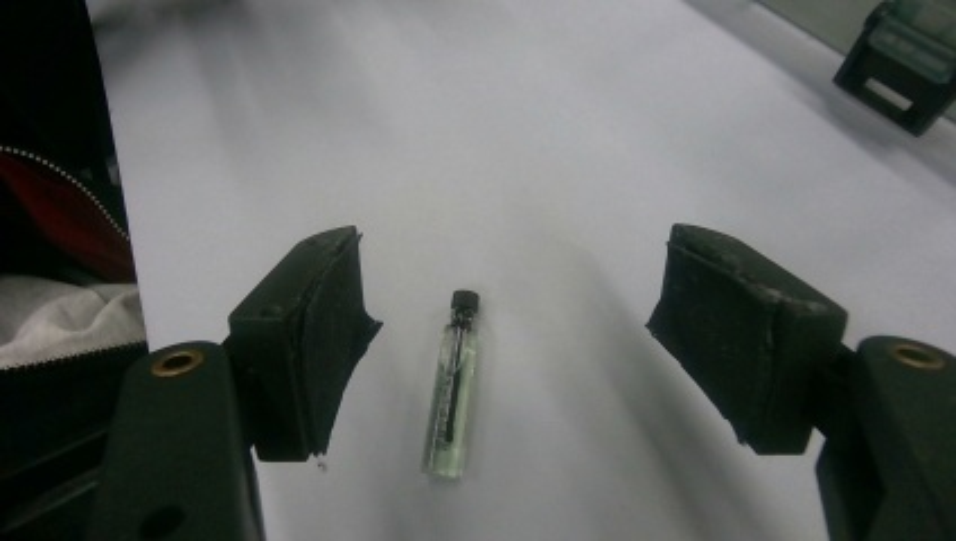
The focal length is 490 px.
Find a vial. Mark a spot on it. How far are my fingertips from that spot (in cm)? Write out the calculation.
Where the fingertips would meet: at (516, 298), depth ~ 11.2 cm
Vial: at (452, 391), depth ~ 13.4 cm
Forward = object depth - fingertip depth = 13.4 - 11.2 = 2.2 cm
Right of the fingertips ~ -1.6 cm
Down from the fingertips ~ 2.7 cm
Straight-line distance = sqrt(forward**2 + right**2 + down**2) = sqrt(2.2**2 + (-1.6)**2 + 2.7**2) = 3.8 cm
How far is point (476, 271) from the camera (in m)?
0.155
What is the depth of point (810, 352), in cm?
6.7
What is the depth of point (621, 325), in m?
0.135
